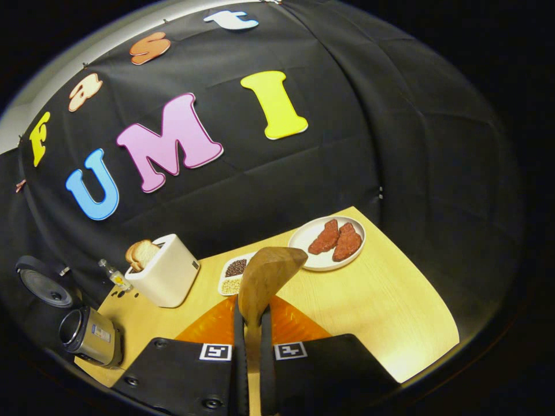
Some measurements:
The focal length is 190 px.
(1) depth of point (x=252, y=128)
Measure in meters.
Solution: 0.592 m
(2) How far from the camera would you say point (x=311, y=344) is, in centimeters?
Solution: 6.2 cm
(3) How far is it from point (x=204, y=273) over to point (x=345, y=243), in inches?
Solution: 17.2 in
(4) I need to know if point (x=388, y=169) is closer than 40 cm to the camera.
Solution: No
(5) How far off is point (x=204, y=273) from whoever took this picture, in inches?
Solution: 20.9 in
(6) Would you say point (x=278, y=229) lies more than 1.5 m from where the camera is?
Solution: No
